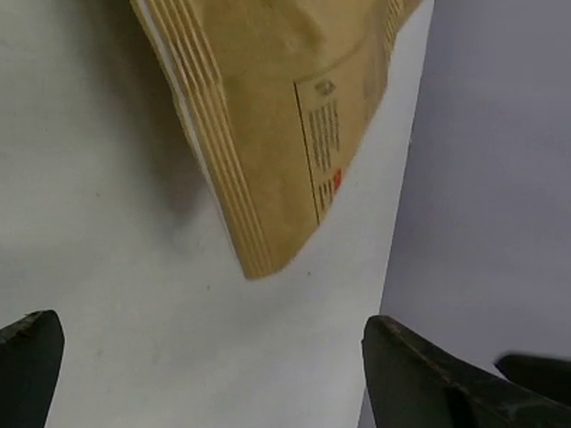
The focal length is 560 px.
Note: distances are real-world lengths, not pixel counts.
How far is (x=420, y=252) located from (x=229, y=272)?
1.157 ft

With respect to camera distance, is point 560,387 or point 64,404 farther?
point 560,387

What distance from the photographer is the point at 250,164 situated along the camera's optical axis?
19.9cm

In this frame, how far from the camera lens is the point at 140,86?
0.216 meters

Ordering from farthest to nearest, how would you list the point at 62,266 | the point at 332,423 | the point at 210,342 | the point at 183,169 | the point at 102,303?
the point at 332,423 > the point at 210,342 > the point at 183,169 > the point at 102,303 > the point at 62,266

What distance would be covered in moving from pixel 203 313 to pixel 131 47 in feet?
0.458

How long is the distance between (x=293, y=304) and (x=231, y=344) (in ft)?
0.258

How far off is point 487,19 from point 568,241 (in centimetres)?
22.6

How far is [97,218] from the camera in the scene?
0.682ft

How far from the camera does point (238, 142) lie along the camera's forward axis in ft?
0.631

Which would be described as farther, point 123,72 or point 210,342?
point 210,342

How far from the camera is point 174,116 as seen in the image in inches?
9.36

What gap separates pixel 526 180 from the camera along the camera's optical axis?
1.839 ft

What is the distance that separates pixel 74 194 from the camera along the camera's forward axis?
0.195 m

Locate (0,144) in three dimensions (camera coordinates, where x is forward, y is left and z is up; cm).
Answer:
(16.6, 8.8, 2.2)

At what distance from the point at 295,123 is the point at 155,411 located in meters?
0.162

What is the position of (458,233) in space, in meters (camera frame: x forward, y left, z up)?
(0.591, -0.177, -0.021)

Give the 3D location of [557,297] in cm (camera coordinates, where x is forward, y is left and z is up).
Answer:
(55.9, -26.4, -8.3)

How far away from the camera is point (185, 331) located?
0.899 feet

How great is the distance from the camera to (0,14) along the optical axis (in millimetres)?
159

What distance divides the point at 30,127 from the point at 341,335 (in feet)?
1.216

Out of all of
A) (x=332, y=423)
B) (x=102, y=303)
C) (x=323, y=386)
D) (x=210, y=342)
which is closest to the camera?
(x=102, y=303)
